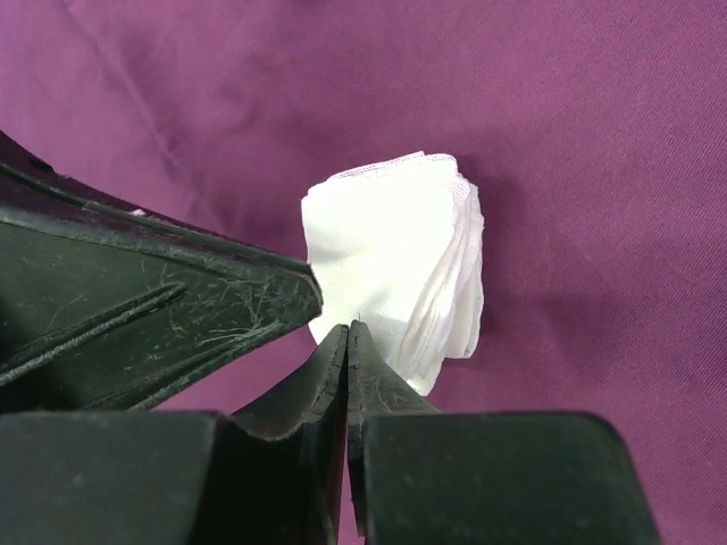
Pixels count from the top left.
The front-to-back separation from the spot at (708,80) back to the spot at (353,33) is 50mm.
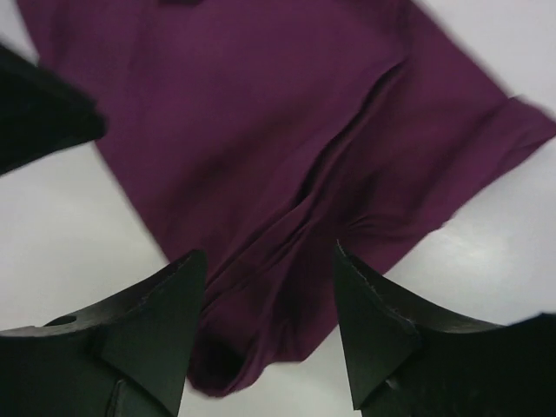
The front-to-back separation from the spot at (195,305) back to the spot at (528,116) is 78mm.
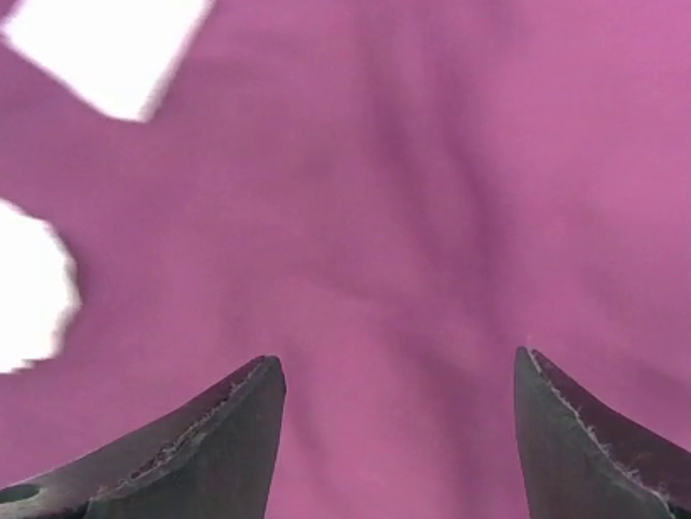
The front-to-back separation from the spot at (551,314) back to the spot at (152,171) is 37mm.
